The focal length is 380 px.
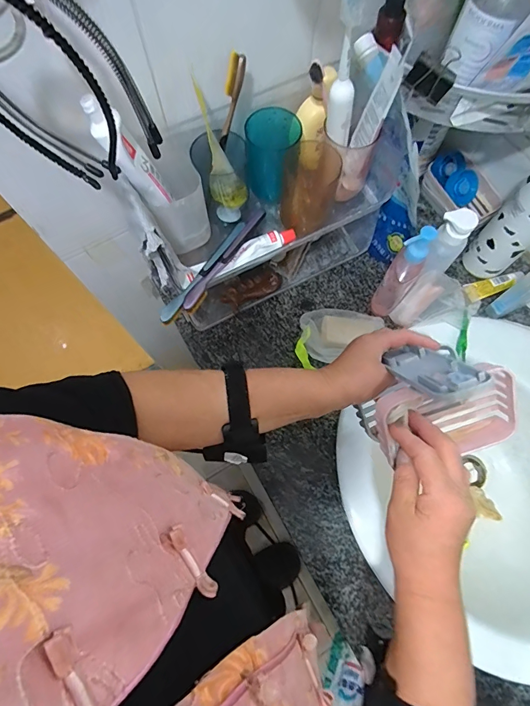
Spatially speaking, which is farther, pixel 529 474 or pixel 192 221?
pixel 529 474

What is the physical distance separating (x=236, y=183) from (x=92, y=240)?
0.739ft

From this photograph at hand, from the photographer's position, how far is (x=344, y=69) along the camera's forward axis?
38.4cm

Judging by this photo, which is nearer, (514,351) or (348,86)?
(348,86)

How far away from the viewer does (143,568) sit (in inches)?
7.39

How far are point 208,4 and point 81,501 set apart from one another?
45.2cm

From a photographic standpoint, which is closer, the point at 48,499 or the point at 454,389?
the point at 48,499

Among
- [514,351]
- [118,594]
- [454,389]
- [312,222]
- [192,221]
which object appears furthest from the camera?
[514,351]

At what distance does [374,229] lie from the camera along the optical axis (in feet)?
2.020

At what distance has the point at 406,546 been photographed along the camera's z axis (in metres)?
0.302

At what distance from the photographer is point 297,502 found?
0.547 meters

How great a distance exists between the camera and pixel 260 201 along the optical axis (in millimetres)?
553

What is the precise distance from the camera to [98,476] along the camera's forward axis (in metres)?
0.218

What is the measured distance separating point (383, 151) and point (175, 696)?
0.585 meters

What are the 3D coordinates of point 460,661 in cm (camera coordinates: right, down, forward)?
(13.9, 21.9, 27.3)

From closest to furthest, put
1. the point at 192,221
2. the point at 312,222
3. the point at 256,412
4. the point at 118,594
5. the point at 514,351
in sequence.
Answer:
1. the point at 118,594
2. the point at 256,412
3. the point at 192,221
4. the point at 312,222
5. the point at 514,351

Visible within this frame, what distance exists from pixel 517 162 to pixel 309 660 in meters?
0.715

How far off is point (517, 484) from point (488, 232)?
1.360 ft

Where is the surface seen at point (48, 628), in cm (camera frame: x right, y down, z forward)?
(-8.0, 10.2, 14.2)

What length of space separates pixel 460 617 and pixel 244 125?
54.2 cm

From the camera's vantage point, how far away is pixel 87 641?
150mm

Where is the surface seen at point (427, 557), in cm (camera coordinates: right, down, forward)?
(12.4, 15.5, 29.3)

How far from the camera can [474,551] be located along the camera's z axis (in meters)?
0.633
